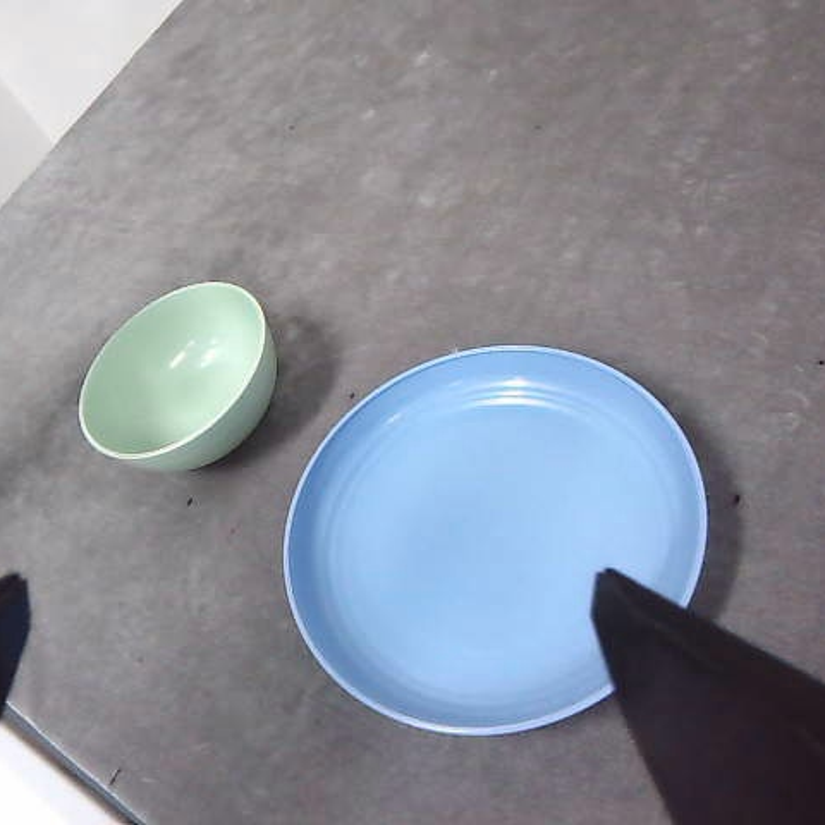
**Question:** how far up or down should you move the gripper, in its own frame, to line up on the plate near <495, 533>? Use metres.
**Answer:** Down: 0.122 metres.

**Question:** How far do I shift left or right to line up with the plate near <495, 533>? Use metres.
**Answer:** Right: 0.090 metres.

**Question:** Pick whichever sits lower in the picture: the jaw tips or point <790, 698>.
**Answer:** Point <790, 698>.

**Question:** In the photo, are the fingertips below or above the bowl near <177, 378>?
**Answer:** Below.

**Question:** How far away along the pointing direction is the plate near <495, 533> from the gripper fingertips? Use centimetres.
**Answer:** 22.9 centimetres.

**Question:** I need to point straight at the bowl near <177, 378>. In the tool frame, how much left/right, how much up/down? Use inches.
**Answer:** Left: 3.7 inches, then down: 4.2 inches.

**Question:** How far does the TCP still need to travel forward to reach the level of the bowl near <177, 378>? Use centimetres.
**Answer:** 41.8 centimetres.

